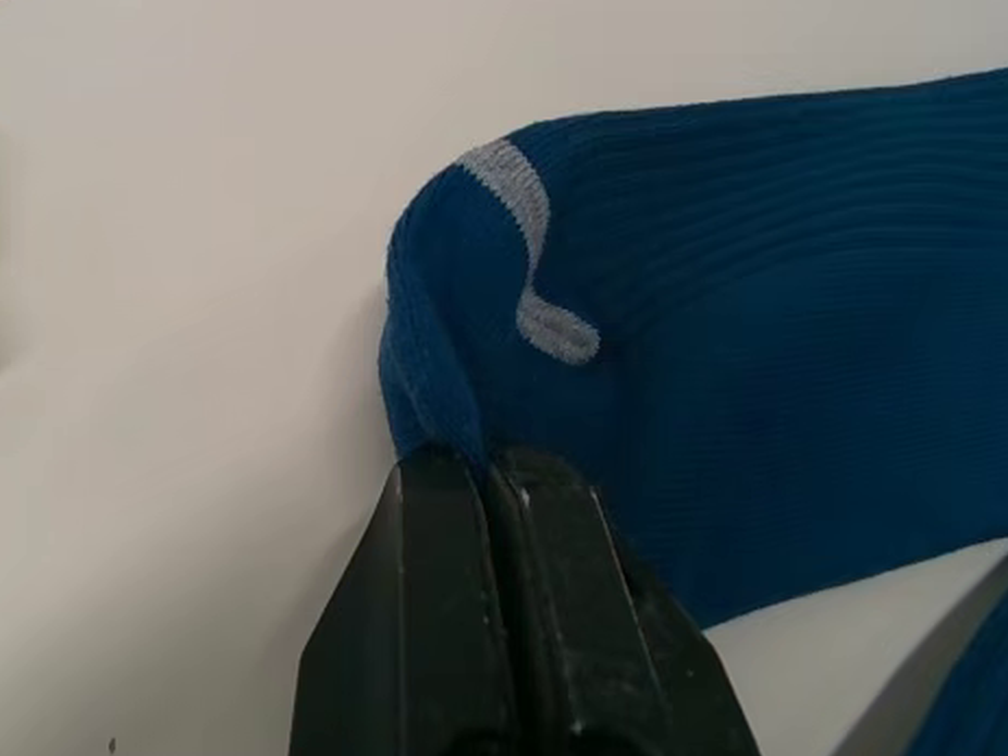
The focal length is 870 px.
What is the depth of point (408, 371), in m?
0.095
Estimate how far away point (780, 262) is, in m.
0.126
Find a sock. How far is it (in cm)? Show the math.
Pixel: (726, 288)
Edges: (720, 102), (785, 597)
Span in the image = √((785 − 720)² + (597 − 102)²) = 499 px
Actual span ≈ 7.1 cm
Distance = focal length × actual span ÷ span in the image = 870 × 7.1 ÷ 499 = 12.4 cm
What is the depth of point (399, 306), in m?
0.098
